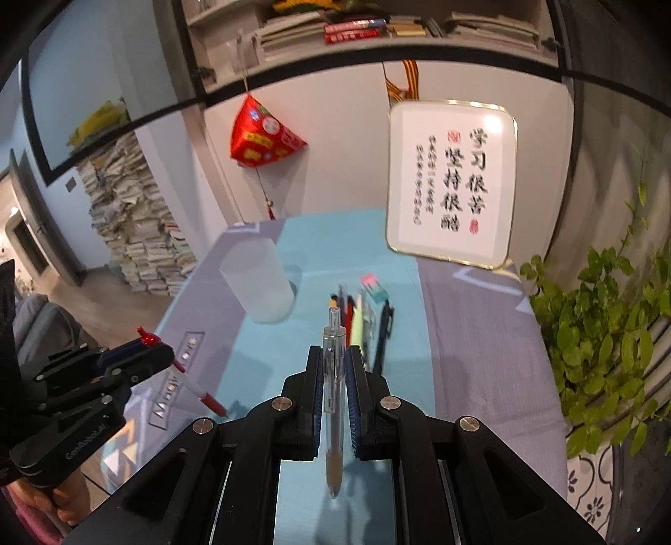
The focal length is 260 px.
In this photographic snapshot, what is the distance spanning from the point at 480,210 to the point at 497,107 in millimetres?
160

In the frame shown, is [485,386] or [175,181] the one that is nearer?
[485,386]

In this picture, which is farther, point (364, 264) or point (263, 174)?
point (263, 174)

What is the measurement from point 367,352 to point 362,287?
107 mm

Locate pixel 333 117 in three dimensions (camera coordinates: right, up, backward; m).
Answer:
(-0.001, 0.421, -0.545)

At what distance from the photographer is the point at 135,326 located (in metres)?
1.187

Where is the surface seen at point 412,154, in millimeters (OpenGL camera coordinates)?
(115, 192, -328)

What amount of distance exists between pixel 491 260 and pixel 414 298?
134mm

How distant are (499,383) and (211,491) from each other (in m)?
0.271

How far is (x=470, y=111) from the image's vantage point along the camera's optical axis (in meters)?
0.262

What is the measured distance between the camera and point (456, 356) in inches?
9.98

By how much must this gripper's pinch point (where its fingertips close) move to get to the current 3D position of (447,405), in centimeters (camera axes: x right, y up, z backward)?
(11.2, -8.1, -8.9)

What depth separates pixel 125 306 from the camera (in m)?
1.349

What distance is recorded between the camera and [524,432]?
0.170m

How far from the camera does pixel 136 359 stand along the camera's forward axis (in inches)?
4.84

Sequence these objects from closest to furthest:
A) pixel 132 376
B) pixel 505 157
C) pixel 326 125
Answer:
pixel 132 376 → pixel 505 157 → pixel 326 125

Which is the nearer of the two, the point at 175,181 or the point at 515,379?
the point at 515,379

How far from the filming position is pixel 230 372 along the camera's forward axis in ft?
0.963

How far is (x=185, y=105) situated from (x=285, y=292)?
0.613 meters

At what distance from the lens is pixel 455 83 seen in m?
0.415

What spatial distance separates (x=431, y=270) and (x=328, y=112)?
1.551ft

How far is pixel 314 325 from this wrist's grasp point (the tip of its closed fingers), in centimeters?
19.9

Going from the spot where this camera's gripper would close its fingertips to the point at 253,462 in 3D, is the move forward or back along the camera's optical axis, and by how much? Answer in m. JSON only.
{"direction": "back", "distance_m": 0.077}

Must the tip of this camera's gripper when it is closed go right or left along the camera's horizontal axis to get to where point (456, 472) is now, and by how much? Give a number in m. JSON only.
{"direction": "right", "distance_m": 0.034}

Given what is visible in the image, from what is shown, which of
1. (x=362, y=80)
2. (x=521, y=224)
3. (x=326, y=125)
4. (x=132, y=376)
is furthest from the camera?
(x=521, y=224)

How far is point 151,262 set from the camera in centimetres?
114.8

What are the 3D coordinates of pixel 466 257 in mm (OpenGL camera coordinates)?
(194, 42, -341)
